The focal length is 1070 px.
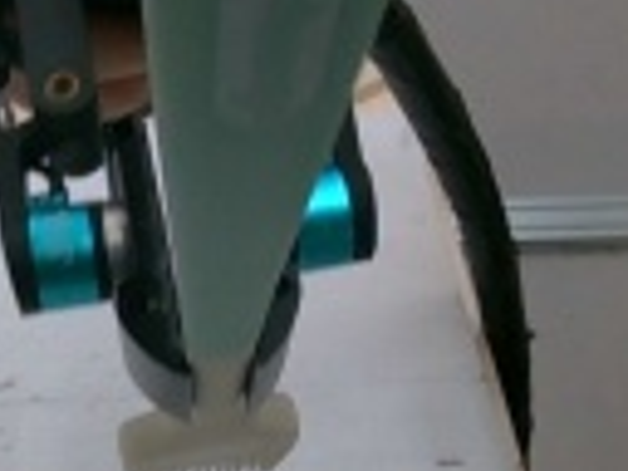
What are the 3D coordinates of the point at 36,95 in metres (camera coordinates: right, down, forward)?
(-0.042, -0.021, 0.159)

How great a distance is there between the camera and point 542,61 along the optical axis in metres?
1.71

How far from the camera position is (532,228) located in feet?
4.61

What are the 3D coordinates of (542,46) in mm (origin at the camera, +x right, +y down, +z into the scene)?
(353, -297, 1736)

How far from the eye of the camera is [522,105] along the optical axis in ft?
5.31

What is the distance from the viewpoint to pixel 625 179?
4.911ft

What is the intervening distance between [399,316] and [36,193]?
346 mm

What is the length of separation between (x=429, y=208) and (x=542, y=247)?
88.1 cm

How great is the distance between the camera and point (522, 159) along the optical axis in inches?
60.18

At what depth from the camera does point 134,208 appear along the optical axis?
151 mm

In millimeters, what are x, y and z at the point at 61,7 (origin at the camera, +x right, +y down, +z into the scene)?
(-40, -36, 165)

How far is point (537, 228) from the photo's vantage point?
1406mm

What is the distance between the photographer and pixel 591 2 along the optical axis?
183.4 cm

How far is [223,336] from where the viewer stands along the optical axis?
12.8cm
